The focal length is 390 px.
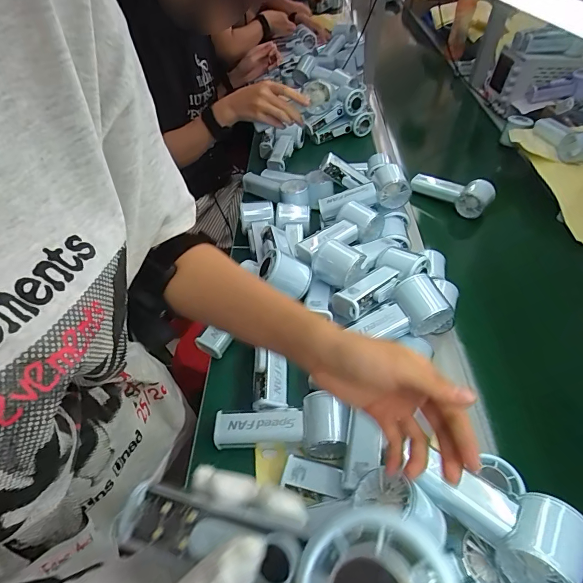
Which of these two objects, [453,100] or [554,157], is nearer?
[554,157]

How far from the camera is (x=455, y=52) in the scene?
132.3cm

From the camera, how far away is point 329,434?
404 millimetres

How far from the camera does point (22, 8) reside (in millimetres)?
163

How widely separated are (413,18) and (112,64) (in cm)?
191.5

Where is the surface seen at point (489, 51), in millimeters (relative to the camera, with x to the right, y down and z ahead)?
(552, -670, 1077)

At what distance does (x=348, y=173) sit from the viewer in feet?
2.335

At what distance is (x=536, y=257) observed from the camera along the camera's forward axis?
82.9cm

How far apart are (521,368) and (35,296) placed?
42.19 inches

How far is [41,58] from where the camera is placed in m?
0.174

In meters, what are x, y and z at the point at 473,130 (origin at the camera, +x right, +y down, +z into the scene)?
(0.537, -0.475, 1.140)

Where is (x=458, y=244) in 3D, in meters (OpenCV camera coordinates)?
(0.461, -0.130, 1.067)

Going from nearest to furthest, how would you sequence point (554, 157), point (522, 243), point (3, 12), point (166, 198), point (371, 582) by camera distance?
point (371, 582)
point (3, 12)
point (166, 198)
point (554, 157)
point (522, 243)

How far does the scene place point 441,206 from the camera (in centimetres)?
78.6

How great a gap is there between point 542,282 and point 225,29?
1.085 m

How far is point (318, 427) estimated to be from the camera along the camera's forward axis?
0.412 metres

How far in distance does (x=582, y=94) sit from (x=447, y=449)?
0.945m

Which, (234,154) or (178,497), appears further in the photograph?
(234,154)

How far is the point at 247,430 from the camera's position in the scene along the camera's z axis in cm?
42.6

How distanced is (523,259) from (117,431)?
872 mm

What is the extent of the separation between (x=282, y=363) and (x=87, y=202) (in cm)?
31.7

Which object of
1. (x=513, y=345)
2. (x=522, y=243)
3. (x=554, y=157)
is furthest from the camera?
(x=513, y=345)

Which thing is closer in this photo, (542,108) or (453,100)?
(542,108)
